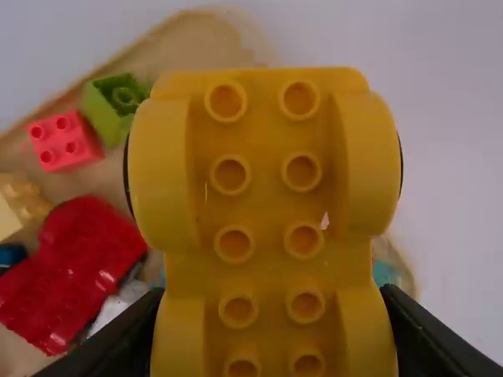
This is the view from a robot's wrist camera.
What is the current distance between the fingertips and the green block at (x=112, y=99)? I need it in millimeters. Digits only. 173
Which direction, left or right, aligns the end effector with the chunky red block at (x=65, y=143)? left
Quick one: in the hand's frame, is the chunky red block at (x=65, y=143) up or down from the tool line, and how far? I need it in millimeters. Digits only. Use signs: + is up. +7
The chunky red block at (x=65, y=143): still ahead of the fingertips after they advance 300 millimetres in the direction they face? True or false? false
